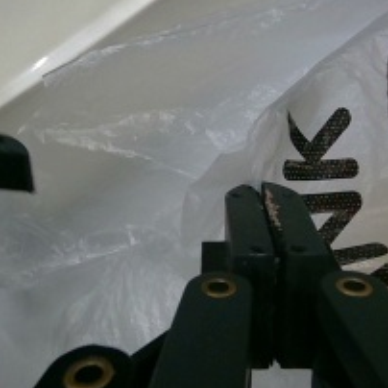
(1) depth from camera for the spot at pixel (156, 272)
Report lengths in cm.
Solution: 23.9 cm.
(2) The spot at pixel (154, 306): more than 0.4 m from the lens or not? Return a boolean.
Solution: False
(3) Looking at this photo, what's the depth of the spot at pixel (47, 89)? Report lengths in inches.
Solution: 8.7 in.
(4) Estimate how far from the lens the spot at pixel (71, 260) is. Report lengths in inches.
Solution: 10.2 in.
